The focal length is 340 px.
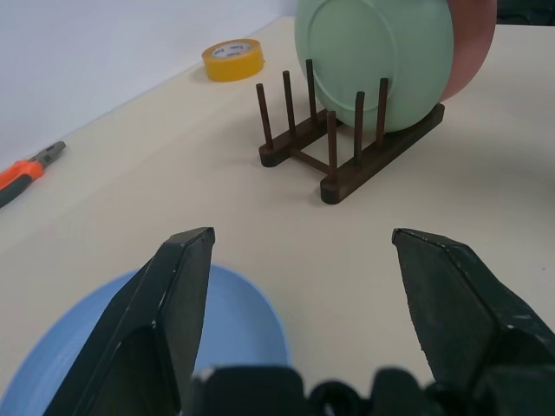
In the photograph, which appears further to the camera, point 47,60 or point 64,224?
point 47,60

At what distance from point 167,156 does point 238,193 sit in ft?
0.439

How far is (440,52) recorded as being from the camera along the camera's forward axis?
0.955ft

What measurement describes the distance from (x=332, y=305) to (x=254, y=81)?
43.7 cm

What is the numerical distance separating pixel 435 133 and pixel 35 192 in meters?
0.492

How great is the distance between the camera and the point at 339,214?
321mm

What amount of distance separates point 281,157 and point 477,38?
0.217 metres

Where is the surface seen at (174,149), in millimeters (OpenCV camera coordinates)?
(-133, -79, 448)

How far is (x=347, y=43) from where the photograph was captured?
326mm

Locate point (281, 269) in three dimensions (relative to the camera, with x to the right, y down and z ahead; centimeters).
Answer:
(0.4, 4.9, 28.1)

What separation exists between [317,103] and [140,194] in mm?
254

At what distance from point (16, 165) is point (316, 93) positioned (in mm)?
402

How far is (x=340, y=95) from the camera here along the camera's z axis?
0.362m

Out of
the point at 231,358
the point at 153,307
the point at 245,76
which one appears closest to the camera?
the point at 153,307

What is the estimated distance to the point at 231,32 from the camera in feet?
2.319

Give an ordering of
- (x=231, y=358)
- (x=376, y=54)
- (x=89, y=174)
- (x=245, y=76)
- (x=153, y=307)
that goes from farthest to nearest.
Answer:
(x=245, y=76) → (x=89, y=174) → (x=376, y=54) → (x=231, y=358) → (x=153, y=307)

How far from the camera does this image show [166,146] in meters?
0.457

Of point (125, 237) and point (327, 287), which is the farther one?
point (125, 237)

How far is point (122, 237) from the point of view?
0.340 m

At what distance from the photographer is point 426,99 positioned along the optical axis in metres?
0.323

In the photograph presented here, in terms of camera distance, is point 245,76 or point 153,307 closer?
point 153,307

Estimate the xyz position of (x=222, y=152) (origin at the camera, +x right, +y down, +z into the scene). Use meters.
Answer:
(-0.067, -0.071, 0.425)

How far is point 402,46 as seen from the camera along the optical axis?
0.294m
